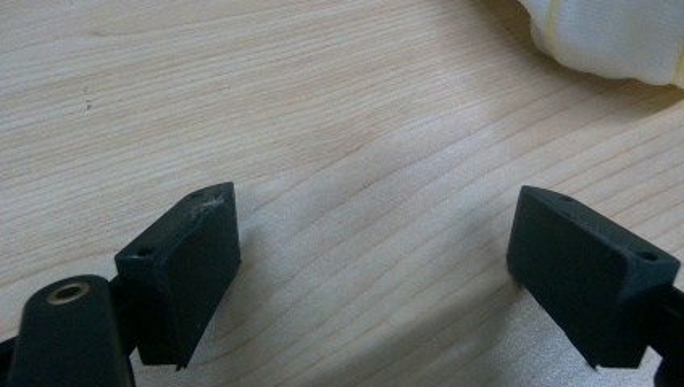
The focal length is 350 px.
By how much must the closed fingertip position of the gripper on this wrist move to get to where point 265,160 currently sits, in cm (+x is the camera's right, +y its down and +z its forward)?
(-3.5, -1.9, 0.3)

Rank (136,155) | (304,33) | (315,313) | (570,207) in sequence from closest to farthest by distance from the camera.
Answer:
(570,207), (315,313), (136,155), (304,33)

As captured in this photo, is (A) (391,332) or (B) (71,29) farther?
(B) (71,29)

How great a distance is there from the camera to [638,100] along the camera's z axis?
12.9cm

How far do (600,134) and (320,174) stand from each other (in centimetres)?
9.9

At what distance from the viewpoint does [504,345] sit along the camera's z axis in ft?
0.297

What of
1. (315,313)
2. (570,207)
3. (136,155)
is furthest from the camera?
(136,155)

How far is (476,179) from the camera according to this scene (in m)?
0.113

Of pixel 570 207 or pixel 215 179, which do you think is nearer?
pixel 570 207

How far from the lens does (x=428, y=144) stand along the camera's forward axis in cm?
11.9

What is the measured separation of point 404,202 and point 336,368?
51 millimetres

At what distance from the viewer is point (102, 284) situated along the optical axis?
0.062m

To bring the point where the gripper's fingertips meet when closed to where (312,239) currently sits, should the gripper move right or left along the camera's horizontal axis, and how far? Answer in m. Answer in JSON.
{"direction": "left", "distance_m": 0.018}

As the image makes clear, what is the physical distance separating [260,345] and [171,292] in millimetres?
35

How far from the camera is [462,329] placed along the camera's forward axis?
3.63 inches

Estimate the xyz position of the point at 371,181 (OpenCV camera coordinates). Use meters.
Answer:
(0.010, -0.004, 0.113)

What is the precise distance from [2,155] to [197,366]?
3.93 inches

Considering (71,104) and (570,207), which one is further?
(71,104)

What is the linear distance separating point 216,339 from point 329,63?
0.341 ft

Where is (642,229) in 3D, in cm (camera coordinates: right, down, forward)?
(9.1, 1.1, 10.6)

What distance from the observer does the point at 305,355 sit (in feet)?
0.293

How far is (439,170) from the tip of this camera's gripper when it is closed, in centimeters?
2.7

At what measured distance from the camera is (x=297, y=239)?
10.4cm

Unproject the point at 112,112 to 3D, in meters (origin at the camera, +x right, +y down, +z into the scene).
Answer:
(-0.083, -0.030, 0.125)

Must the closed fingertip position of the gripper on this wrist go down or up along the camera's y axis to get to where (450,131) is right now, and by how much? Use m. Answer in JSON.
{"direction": "up", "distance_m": 0.029}

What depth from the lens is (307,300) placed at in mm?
96
